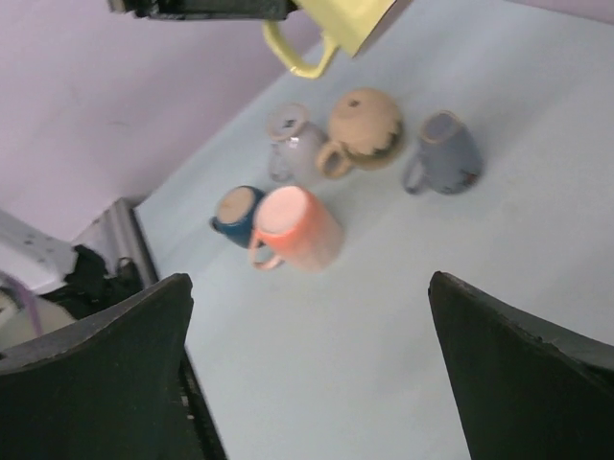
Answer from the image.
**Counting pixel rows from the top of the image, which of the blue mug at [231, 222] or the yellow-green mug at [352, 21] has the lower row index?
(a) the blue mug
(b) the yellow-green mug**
(b) the yellow-green mug

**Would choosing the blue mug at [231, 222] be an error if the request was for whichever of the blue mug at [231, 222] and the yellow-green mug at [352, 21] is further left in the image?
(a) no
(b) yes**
(a) no

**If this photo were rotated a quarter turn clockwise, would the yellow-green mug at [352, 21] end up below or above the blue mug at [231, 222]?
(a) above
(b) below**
(b) below

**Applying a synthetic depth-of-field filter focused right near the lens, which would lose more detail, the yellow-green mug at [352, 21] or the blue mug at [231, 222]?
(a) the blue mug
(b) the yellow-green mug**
(a) the blue mug

